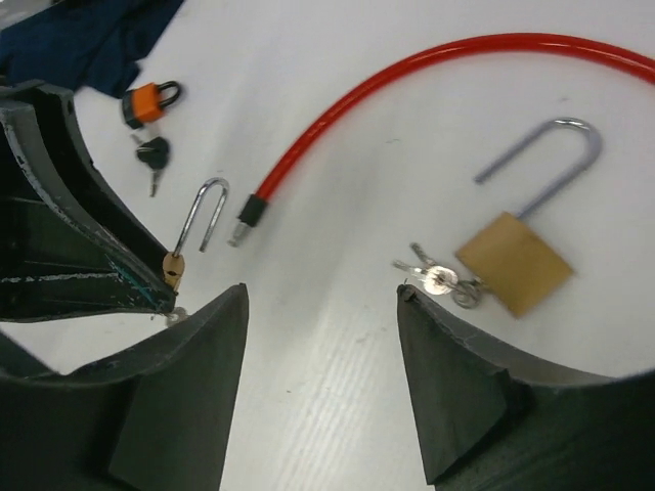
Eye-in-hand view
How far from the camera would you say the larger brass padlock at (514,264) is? 249 mm
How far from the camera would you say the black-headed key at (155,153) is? 419 mm
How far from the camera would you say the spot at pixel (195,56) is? 459 mm
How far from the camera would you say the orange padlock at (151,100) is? 437 mm
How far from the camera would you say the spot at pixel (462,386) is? 79 mm
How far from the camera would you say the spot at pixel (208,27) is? 466 mm
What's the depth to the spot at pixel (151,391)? 65 mm
